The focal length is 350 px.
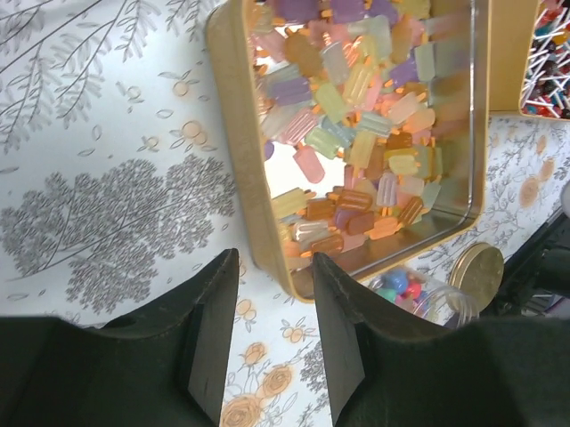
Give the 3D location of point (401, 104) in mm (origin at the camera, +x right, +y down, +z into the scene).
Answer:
(94, -86, 265)

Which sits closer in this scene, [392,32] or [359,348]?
[359,348]

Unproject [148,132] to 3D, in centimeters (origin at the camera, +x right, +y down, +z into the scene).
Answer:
(-7.5, -4.9, 20.1)

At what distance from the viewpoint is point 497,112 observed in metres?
0.30

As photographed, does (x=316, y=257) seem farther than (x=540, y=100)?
No

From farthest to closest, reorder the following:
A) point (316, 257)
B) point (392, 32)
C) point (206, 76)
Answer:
point (392, 32) → point (206, 76) → point (316, 257)

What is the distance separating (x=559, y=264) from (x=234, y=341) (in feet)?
1.37

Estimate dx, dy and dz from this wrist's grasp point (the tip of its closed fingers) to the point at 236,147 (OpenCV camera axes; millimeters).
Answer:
(-24, -61, 67)

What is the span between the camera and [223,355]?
0.373ft

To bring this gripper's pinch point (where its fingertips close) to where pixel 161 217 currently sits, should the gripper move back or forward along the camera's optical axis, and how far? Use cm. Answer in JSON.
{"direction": "forward", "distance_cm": 6.7}

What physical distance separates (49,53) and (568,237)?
0.60 meters

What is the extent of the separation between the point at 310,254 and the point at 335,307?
0.16 m

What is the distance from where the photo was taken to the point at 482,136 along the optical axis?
0.27 meters

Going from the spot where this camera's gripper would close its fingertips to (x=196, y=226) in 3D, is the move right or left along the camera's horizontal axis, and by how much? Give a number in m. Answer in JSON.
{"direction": "left", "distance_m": 0.052}

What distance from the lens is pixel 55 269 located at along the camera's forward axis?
0.20 m

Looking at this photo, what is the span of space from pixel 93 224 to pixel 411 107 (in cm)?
23.8

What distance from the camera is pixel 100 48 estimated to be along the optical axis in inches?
7.12

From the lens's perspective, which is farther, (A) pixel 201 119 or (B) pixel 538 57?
(B) pixel 538 57

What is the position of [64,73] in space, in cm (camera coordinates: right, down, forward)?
(-10.9, -7.3, 17.6)

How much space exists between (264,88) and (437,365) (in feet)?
0.66

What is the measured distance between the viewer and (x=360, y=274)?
23.9 cm

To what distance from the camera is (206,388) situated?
87mm

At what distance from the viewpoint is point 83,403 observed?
0.04m

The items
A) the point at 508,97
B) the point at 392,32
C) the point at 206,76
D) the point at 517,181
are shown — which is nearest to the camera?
the point at 206,76

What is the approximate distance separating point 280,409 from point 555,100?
413 millimetres

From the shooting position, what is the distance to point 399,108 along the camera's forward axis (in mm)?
265

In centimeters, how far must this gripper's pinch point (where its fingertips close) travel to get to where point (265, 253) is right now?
8.0
